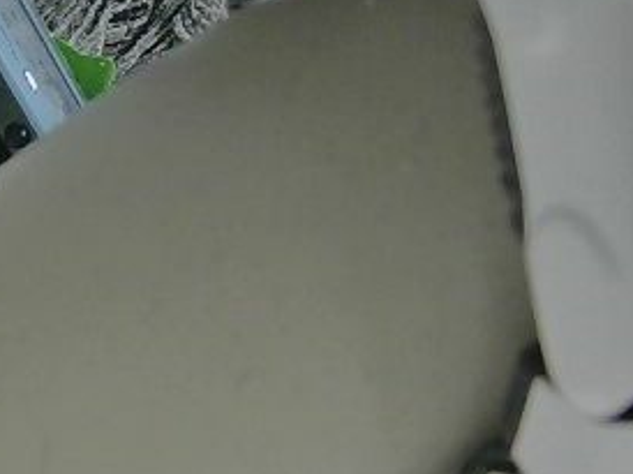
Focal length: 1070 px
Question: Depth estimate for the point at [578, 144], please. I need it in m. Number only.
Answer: 0.081

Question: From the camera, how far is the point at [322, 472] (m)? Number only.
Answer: 0.116

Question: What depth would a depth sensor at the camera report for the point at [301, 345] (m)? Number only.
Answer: 0.109

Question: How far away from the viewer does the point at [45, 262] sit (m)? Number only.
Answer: 0.117

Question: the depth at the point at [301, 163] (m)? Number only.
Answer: 0.107

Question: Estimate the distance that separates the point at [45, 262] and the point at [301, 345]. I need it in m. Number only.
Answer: 0.031

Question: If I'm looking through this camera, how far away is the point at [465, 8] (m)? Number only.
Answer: 0.104

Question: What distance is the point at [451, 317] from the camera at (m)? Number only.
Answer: 0.106

